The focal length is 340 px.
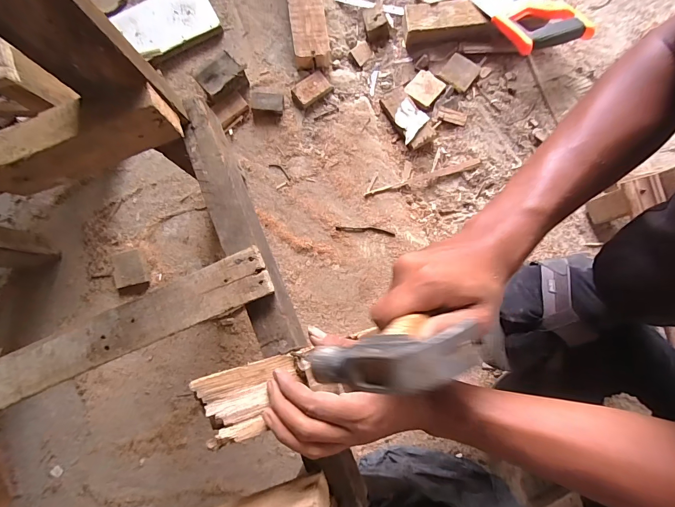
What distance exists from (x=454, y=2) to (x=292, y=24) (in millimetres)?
301

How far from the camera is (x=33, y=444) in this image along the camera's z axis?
0.536 meters

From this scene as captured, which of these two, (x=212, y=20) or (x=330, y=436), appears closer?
(x=330, y=436)

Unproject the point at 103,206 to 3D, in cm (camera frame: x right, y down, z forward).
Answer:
(-40.6, -8.1, 58.6)

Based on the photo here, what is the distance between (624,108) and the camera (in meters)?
0.272

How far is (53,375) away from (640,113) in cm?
58.7

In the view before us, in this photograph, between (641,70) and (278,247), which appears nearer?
(641,70)

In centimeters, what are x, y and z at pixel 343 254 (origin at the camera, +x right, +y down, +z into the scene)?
(1.0, 0.2, 55.5)

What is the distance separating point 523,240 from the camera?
265 mm

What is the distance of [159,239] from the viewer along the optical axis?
0.576 meters

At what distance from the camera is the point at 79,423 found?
0.535m

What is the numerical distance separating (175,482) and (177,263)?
33.5 cm

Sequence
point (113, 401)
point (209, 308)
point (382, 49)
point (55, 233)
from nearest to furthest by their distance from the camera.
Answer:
point (209, 308)
point (113, 401)
point (55, 233)
point (382, 49)

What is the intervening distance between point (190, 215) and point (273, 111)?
0.232m

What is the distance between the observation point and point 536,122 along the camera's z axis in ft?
2.014

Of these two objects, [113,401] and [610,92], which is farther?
[113,401]

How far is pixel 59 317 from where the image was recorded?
0.565 m

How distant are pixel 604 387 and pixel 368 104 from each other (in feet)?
1.878

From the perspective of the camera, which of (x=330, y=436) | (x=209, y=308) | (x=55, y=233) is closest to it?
(x=330, y=436)

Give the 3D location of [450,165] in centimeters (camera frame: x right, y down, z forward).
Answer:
(20.4, -15.8, 61.0)

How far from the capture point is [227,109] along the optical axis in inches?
23.57

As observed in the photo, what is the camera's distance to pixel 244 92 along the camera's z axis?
0.618 meters

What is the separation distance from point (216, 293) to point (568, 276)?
0.406 meters
